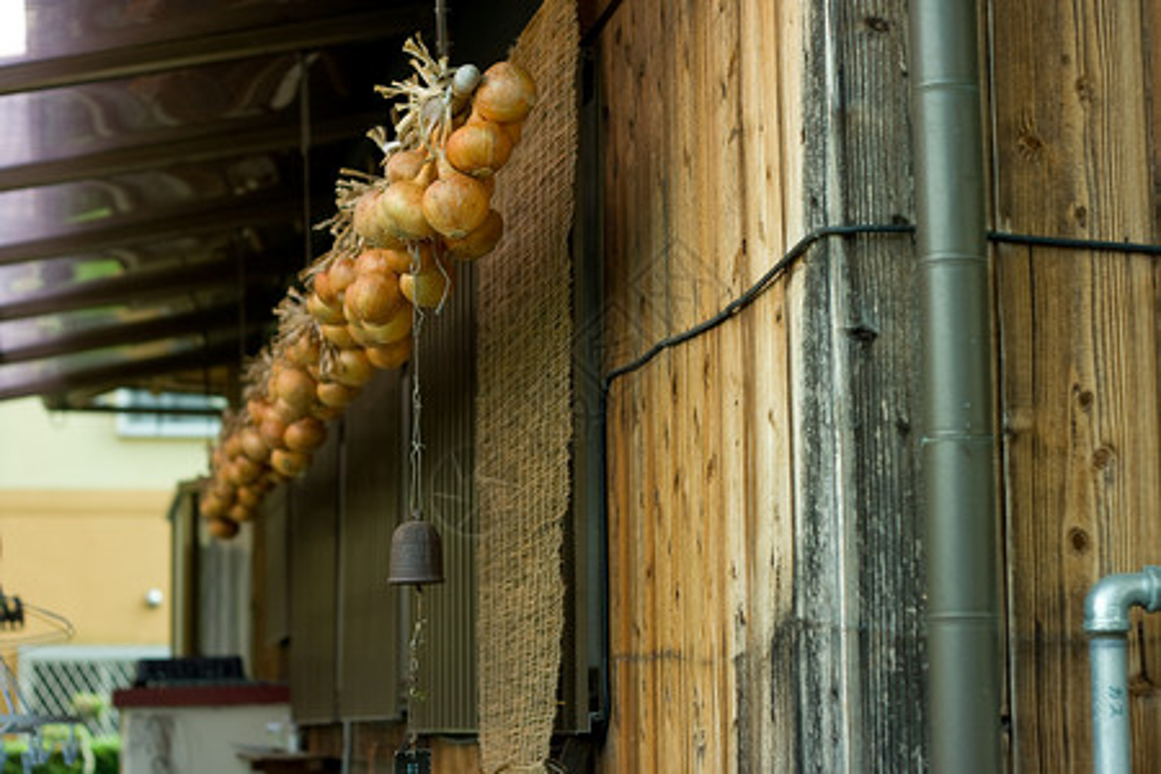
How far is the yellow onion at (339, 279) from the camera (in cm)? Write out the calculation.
Opposite edges: (341, 257), (341, 301)
Physical span: about 12.8 cm
Apparent span = 301 - 257 = 44 px
Focal length: about 2000 px
Distance = focal length * physical span / apparent span = 2000 * 12.8 / 44 = 581.8 cm
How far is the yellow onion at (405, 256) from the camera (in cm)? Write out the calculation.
Opposite edges: (387, 261), (434, 253)
Physical span: about 12.6 cm
Apparent span = sqrt((434 - 387)^2 + (261 - 253)^2) = 48 px
Distance = focal length * physical span / apparent span = 2000 * 12.6 / 48 = 525.0 cm
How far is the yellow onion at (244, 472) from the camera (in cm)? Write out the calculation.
Opposite edges: (229, 473), (262, 473)
Physical span: about 15.7 cm
Apparent span = 262 - 229 = 33 px
Distance = focal length * physical span / apparent span = 2000 * 15.7 / 33 = 951.5 cm
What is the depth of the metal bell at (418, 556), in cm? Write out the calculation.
Opposite edges: (415, 519), (415, 585)
Physical span: about 17.7 cm
Apparent span = 585 - 519 = 66 px
Distance = focal length * physical span / apparent span = 2000 * 17.7 / 66 = 536.4 cm
